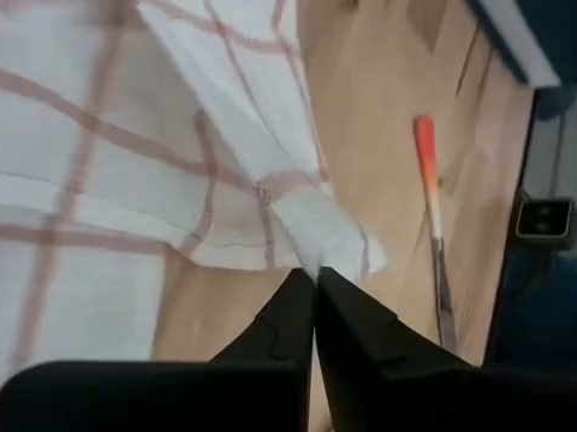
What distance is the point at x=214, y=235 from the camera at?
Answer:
~19.5 centimetres
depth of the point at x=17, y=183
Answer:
~14.3 centimetres
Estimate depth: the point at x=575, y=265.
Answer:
~71.2 centimetres
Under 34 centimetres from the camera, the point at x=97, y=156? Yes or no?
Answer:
Yes
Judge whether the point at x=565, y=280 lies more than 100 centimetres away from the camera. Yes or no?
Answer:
No
